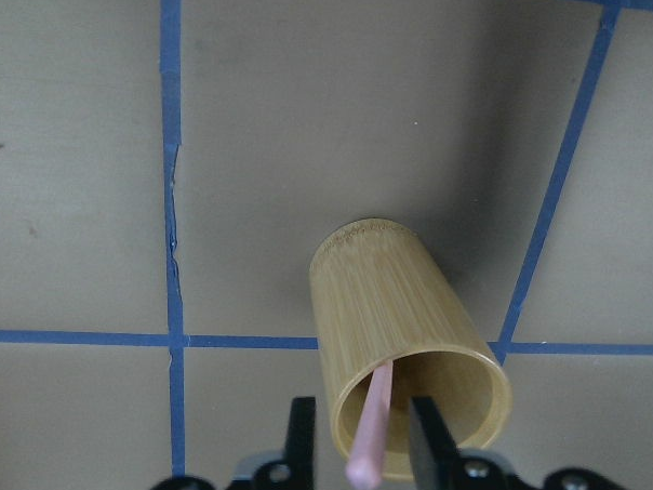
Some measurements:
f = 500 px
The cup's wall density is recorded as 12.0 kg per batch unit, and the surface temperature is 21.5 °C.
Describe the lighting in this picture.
The lighting is dim and soft, with a faint shadow on the surface.
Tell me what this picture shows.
A robot gripper's black fingers are near a bamboo-look cup with a pink stick in it, on a greyish surface marked with blue tape lines.
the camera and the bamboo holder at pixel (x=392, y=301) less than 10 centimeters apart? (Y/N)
N
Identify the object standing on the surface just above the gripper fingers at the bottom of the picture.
It is a tan, round, open-topped cup that looks like bamboo.
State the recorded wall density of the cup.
12.0 kg per batch unit
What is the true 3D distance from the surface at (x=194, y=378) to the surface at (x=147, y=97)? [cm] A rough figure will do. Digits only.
20
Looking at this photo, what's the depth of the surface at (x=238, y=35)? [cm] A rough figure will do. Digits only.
26
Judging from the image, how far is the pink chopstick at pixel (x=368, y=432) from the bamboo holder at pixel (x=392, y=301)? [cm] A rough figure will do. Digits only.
10
